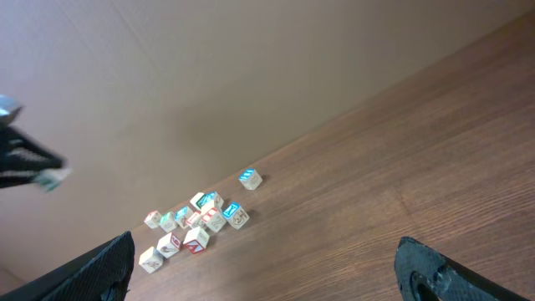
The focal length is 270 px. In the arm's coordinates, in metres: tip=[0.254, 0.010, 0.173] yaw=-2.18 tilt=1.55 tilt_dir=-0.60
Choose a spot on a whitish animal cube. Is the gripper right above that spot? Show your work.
Whitish animal cube: pixel (235, 213)
Going straight down, the gripper lands: below the picture
Gap right in the picture ≈ -0.162 m
Gap up in the picture ≈ 0.297 m
Picture right, in the arm's axes = (cos(yaw), sin(yaw)) = (cos(-2.18), sin(-2.18)) = (-0.572, -0.820)
Picture up, in the arm's axes = (-sin(yaw), cos(yaw)) = (0.820, -0.572)
Move = gap right × picture right + gap up × picture up = -0.162 × (-0.572, -0.820) + 0.297 × (0.820, -0.572) = (0.336, -0.037) m
Goal = tip + move = (0.254, 0.010) + (0.336, -0.037) = (0.590, -0.027) m
Length of the move = √(0.336² + (-0.037)²) = 0.338 m
Lined up (within 0.02 m)? 0.338 ≥ 0.02, so no
